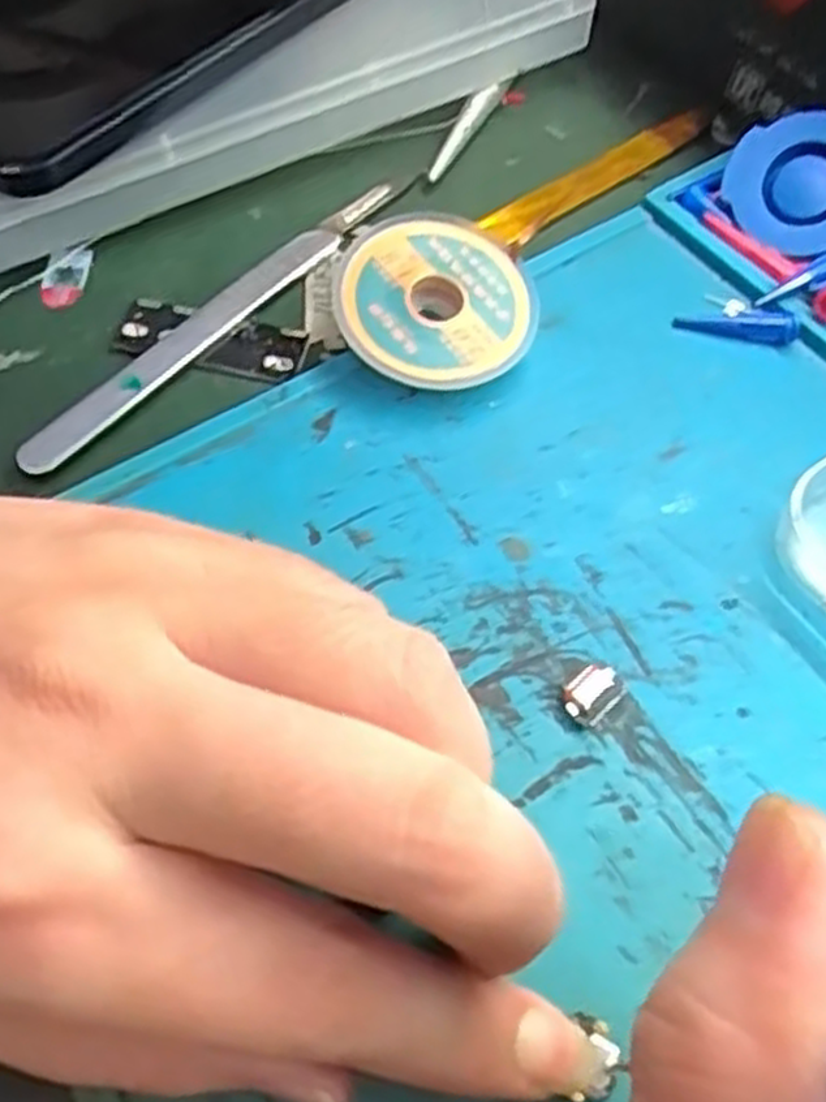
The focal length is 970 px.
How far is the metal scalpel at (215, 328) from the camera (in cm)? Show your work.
Opposite edges: (20, 471), (394, 183)
Physical span ≈ 11.1 cm
Apparent span = √((394 − 20)² + (471 − 183)²) = 472 px
Distance = focal length × physical span / apparent span = 970 × 11.1 / 472 = 22.8 cm
